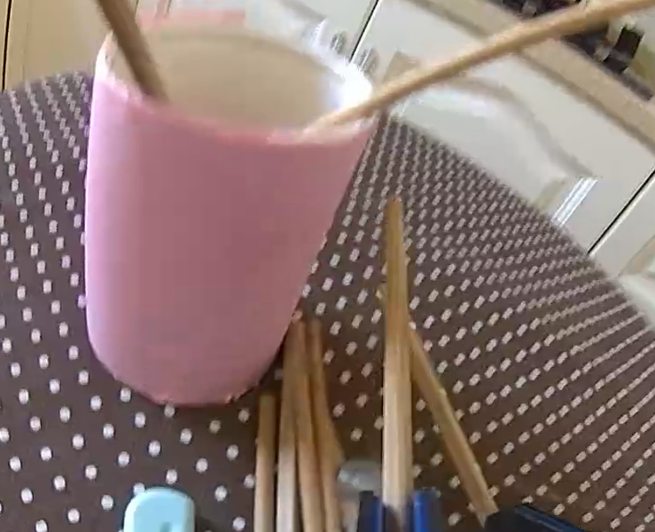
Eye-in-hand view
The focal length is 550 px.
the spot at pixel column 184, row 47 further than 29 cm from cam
no

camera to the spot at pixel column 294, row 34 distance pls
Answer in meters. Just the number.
0.711

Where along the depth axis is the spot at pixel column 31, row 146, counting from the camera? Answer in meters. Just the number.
0.251

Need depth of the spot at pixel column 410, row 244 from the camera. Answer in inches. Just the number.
11.5

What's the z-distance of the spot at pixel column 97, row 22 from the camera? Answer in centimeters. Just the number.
85.9

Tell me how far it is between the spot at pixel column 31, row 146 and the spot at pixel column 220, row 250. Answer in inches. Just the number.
7.0

